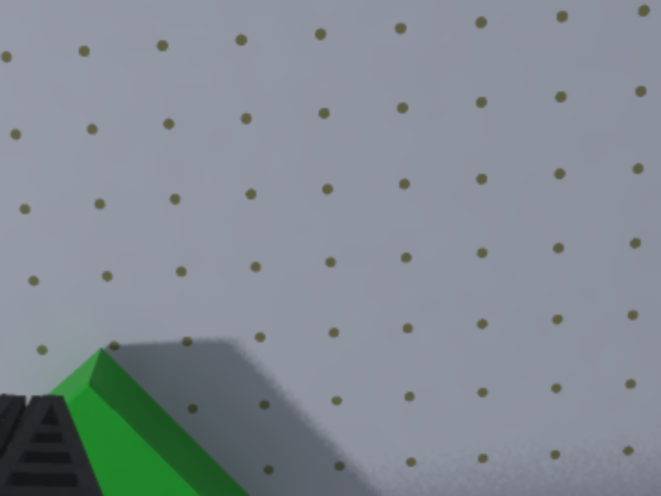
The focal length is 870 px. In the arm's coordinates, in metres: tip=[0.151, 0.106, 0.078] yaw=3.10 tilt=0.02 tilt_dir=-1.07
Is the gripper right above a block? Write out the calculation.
Block: pixel (171, 493)
Where the gripper would land: (131, 203)
Gap right in the picture ≈ 0.015 m
Gap up in the picture ≈ -0.091 m
Picture right, in the arm's axes = (cos(yaw), sin(yaw)) = (cos(3.10), sin(3.10)) = (-0.999, 0.042)
Picture up, in the arm's axes = (-sin(yaw), cos(yaw)) = (-0.042, -0.999)
Move = gap right × picture right + gap up × picture up = 0.015 × (-0.999, 0.042) + (-0.091) × (-0.042, -0.999) = (-0.011, 0.092) m
Target = tip + move = (0.151, 0.106) + (-0.011, 0.092) = (0.140, 0.198) m
Length of the move = √((-0.011)² + 0.092²) = 0.093 m
Lined up (within 0.02 m)? 0.093 ≥ 0.02, so no
